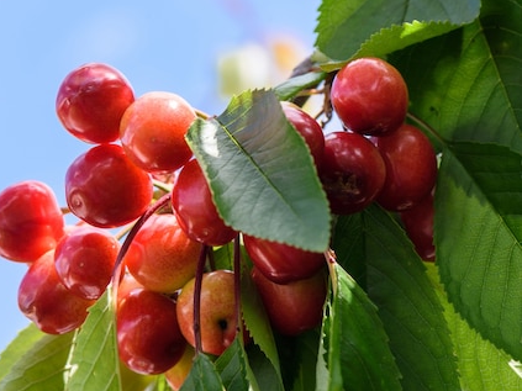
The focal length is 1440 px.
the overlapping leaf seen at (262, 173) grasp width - 2.6 cm
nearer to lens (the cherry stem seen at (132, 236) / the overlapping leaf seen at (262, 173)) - The overlapping leaf
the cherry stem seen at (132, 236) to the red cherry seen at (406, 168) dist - 8.0 cm
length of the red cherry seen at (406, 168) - 2.4 cm
